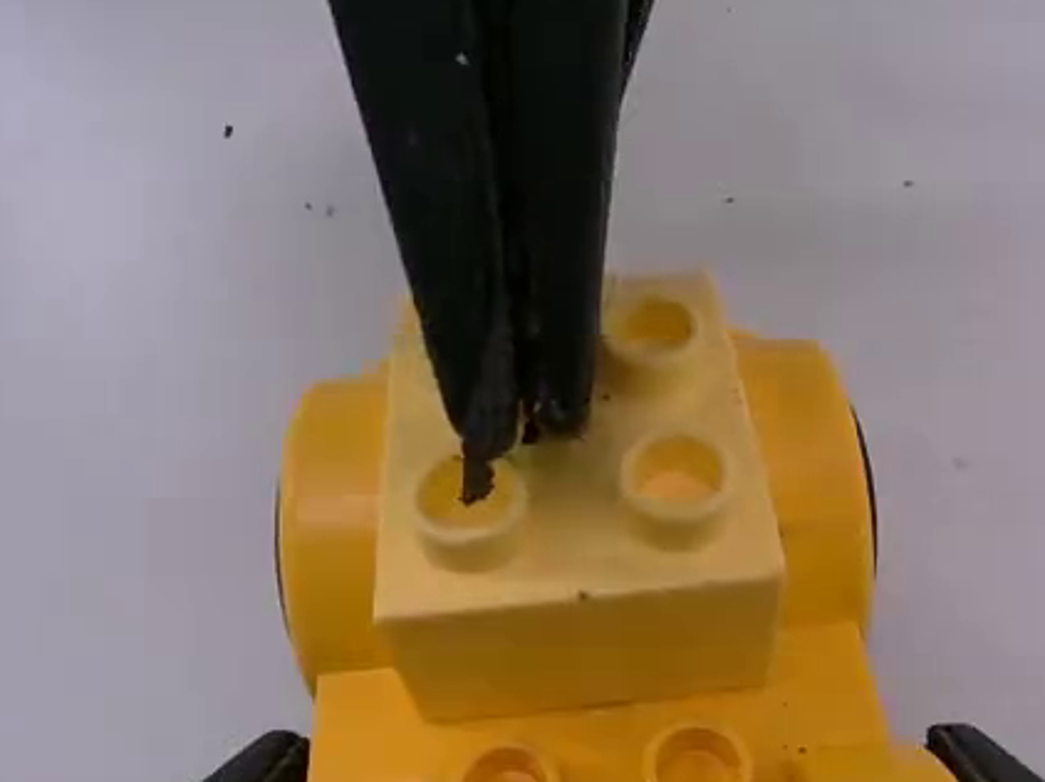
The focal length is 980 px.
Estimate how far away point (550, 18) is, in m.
0.062
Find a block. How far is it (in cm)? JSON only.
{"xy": [615, 572], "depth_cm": 8.0}
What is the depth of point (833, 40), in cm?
19.3
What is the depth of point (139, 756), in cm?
10.5
